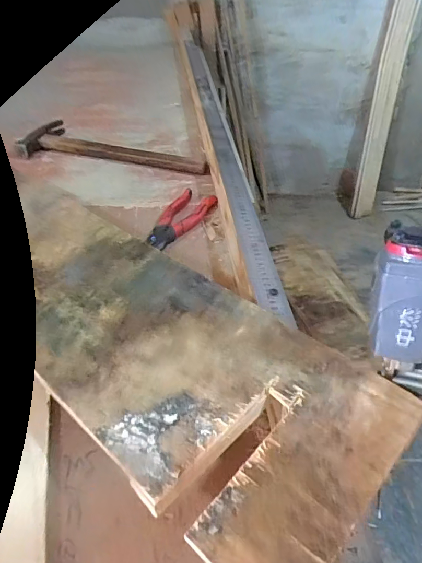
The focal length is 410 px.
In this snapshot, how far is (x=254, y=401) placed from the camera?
0.35m

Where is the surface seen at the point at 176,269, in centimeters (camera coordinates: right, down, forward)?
(-4.1, -1.4, 49.0)

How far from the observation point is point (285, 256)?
1.79 metres

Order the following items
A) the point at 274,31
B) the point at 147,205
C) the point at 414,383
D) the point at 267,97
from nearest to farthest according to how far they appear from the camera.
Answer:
the point at 414,383 < the point at 147,205 < the point at 274,31 < the point at 267,97

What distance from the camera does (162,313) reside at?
43.6 centimetres

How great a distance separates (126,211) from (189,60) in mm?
1016

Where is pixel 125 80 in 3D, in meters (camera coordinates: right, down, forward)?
(-0.240, -0.565, 1.166)

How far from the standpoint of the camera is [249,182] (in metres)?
2.13

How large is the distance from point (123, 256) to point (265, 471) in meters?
0.32

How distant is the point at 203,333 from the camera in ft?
1.34

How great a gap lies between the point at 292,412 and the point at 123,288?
23.6cm

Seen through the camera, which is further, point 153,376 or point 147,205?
point 147,205

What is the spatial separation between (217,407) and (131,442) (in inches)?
2.92

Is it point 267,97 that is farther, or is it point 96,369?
point 267,97

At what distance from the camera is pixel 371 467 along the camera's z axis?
296 mm

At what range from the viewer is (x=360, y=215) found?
2195mm

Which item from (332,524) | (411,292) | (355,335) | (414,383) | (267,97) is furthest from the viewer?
(267,97)

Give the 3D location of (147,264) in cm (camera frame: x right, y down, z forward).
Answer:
(-7.7, -2.1, 50.5)

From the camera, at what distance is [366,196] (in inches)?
85.05

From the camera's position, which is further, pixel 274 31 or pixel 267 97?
pixel 267 97

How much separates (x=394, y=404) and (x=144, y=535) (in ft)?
0.74

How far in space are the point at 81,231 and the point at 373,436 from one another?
436mm

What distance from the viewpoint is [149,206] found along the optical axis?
2.376ft
